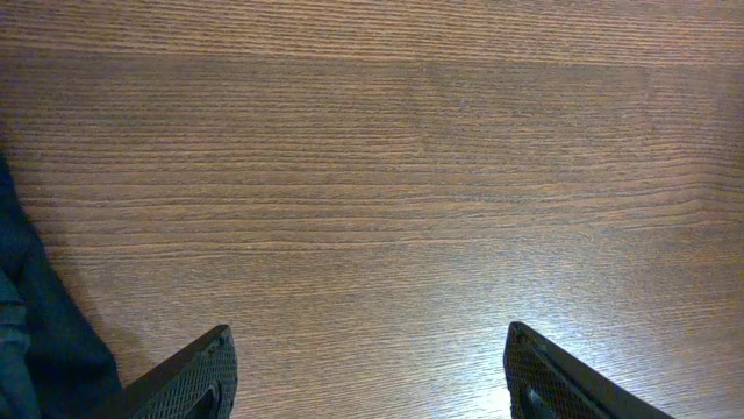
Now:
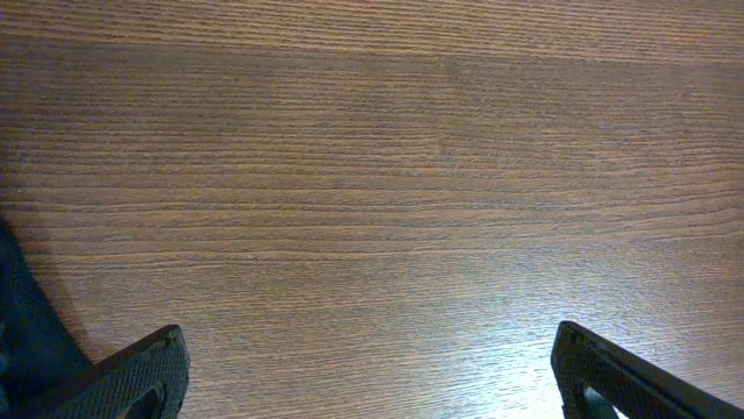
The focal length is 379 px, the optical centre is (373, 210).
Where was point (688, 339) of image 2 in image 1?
[660, 321]
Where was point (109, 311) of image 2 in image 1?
[121, 297]
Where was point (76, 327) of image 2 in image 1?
[91, 312]
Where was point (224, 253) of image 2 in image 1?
[226, 243]
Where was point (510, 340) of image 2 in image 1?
[492, 323]
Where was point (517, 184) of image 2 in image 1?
[496, 178]
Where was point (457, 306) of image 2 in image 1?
[442, 292]
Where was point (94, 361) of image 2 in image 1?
[107, 343]
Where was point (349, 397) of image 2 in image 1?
[342, 377]
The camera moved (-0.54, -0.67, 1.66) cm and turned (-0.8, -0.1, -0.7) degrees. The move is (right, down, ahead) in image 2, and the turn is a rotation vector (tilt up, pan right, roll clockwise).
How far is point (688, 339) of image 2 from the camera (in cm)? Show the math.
Match in image 1: (660, 321)
Lens distortion: small
Corrected for the turn = (660, 321) rotated by (0.8, 0.1, 0.7) degrees = (659, 319)
Disparity in x = 659 - 688 = -29 px
Pixels from centre = 659 - 373 = 286 px
Depth = (focal length * move right - pixels from centre * move ahead) / disparity = (379 * (-0.54) - 286 * 1.66) / (-29) = (-204.66 - 474.76) / (-29) = -679.42 / (-29) = 23.4 cm
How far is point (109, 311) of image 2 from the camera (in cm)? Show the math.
Match in image 1: (121, 297)
Lens distortion: small
Corrected for the turn = (121, 297) rotated by (0.8, 0.1, 0.7) degrees = (122, 288)
Disparity in y = 288 - 311 = -23 px
Pixels from centre = 288 - 210 = 78 px
Depth = (focal length * move down - pixels from centre * move ahead) / disparity = (379 * (-0.67) - 78 * 1.66) / (-23) = (-253.93 - 129.48) / (-23) = -383.41 / (-23) = 16.7 cm
